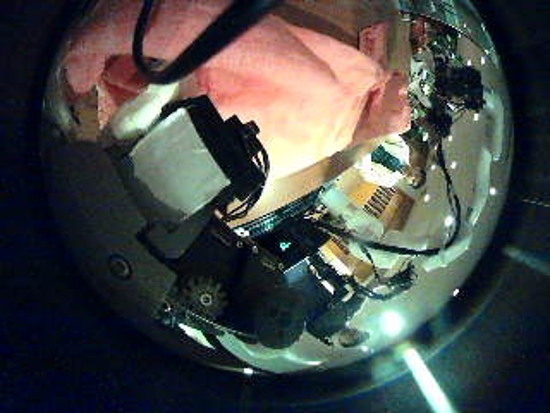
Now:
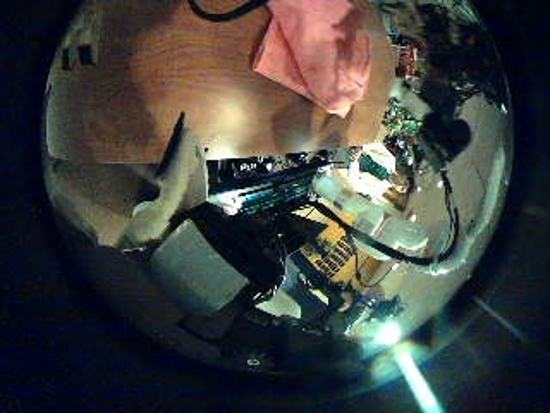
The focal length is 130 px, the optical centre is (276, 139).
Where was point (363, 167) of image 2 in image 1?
[375, 159]
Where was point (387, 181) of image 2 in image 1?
[399, 172]
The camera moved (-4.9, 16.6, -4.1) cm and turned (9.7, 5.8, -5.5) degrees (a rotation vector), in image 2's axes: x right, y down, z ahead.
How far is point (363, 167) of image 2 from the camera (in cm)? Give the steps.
In image 1: (375, 159)
Lens distortion: too large to triangulate
Estimated depth ~ 112.8 cm
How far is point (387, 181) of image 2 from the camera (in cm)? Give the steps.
In image 1: (399, 172)
Lens distortion: too large to triangulate
Estimated depth ~ 99.2 cm
